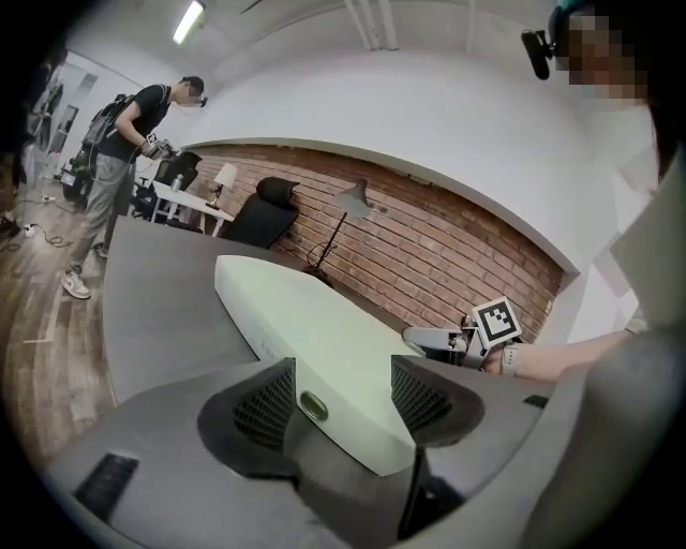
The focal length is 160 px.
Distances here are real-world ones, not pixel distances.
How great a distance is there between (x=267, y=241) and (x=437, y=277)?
876mm

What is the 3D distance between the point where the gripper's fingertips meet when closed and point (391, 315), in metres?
0.681

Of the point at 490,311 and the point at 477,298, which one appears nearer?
the point at 490,311

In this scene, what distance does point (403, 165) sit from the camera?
0.680 metres

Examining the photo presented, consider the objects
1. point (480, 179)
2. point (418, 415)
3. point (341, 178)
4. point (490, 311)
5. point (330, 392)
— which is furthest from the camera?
point (341, 178)

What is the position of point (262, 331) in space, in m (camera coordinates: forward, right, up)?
(0.156, -0.087, -0.060)

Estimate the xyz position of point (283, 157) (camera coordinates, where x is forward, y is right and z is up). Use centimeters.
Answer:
(104.4, -46.4, 91.3)

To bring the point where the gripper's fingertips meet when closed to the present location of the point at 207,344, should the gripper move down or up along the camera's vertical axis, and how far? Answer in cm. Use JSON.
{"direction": "down", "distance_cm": 2.4}

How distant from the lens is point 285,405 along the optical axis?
75 mm

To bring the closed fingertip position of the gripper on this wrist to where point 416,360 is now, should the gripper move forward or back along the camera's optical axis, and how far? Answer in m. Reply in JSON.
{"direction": "back", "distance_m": 0.033}

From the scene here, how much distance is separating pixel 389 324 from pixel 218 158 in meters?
2.481

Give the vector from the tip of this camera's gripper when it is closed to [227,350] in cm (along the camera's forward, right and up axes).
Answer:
(4.3, -14.1, -3.3)

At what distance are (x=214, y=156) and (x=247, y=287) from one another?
250.8 cm

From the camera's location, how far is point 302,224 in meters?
0.945

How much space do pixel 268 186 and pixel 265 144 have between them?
60.7 cm

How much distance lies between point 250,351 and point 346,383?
5.04 inches

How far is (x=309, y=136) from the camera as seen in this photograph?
81.6cm

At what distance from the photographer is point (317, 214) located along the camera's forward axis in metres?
0.917

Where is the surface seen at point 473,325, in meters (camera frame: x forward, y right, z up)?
(0.221, 0.214, -0.083)

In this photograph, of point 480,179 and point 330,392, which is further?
point 480,179

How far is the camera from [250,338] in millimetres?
172

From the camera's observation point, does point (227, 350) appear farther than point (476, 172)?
No

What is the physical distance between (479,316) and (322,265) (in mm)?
769

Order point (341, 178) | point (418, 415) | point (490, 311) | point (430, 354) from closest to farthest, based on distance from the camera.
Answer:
1. point (418, 415)
2. point (490, 311)
3. point (430, 354)
4. point (341, 178)

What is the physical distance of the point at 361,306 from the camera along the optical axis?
2.118 feet

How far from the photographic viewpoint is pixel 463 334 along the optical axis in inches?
8.81

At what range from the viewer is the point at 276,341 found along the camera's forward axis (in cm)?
14.7
